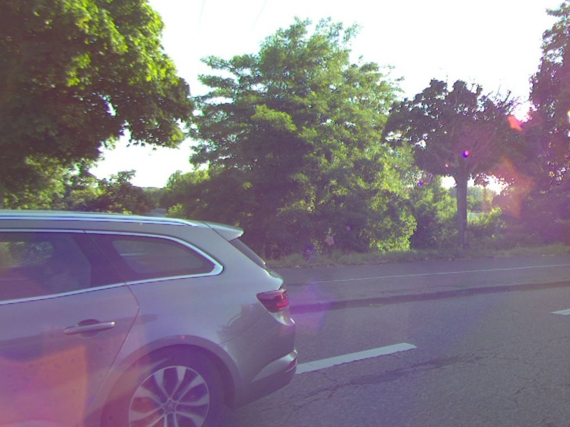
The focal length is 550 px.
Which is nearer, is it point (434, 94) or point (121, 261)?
point (121, 261)

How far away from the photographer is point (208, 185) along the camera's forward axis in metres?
26.9

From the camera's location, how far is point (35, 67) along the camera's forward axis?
29.2 feet

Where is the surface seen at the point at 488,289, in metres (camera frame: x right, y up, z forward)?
(3.67, -1.32, 9.56)

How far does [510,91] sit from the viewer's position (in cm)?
1362

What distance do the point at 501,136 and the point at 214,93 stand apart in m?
17.6

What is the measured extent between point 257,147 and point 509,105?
15.7 metres

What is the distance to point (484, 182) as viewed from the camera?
14111mm

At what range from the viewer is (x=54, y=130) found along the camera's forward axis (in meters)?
9.68

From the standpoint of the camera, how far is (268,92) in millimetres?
27636

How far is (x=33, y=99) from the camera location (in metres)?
9.41

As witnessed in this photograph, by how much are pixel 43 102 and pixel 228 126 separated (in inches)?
635

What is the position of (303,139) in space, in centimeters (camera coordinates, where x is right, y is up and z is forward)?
(91, 329, 2539)

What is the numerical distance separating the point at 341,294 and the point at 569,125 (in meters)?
32.9

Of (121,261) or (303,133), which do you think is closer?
(121,261)

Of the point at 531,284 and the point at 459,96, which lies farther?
the point at 459,96

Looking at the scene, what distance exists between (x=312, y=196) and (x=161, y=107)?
19.5 m

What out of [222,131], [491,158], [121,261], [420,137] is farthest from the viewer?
[222,131]

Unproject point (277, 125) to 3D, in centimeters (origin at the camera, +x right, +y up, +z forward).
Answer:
(-28, 377, 2482)

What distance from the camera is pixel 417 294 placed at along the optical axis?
8896 mm

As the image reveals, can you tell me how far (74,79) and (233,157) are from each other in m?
18.0

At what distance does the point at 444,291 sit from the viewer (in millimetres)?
9169

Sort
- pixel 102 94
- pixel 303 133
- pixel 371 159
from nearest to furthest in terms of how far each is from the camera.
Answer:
pixel 102 94 → pixel 303 133 → pixel 371 159
